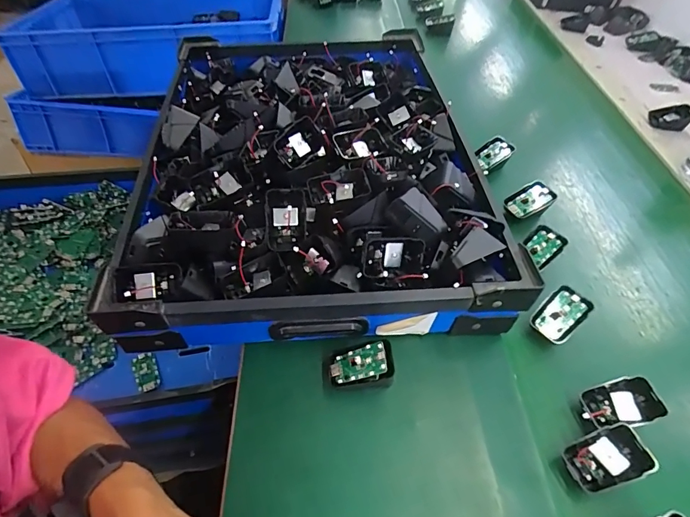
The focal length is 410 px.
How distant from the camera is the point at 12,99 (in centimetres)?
103.0

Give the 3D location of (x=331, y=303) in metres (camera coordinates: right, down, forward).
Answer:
(-0.014, 0.045, 0.416)

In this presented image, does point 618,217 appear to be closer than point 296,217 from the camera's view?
No

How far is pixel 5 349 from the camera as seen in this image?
314 mm

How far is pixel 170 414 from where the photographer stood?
1.701 feet

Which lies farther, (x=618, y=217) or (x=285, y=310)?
(x=618, y=217)

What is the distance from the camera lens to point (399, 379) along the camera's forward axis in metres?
0.439

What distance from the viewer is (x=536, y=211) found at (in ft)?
2.070

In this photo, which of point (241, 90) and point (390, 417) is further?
point (241, 90)

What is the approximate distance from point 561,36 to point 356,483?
4.084ft

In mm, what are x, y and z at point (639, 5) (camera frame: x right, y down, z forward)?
(859, -741, 1250)

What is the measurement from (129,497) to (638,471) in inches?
16.65

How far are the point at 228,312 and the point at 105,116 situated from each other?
913 mm

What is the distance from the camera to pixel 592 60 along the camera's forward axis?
103.8cm

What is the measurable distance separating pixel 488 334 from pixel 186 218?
37.2 centimetres

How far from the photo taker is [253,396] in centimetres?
42.0

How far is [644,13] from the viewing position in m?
1.212

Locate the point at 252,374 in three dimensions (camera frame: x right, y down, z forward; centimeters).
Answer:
(-9.9, 12.4, 43.6)

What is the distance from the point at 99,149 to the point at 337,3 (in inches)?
30.62

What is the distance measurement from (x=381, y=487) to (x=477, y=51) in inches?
93.22

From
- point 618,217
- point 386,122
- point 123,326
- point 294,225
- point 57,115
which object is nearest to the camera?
point 123,326

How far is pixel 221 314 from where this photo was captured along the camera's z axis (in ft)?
1.340

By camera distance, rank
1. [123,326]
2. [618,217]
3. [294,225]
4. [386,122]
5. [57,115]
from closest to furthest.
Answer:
[123,326] < [294,225] < [386,122] < [618,217] < [57,115]
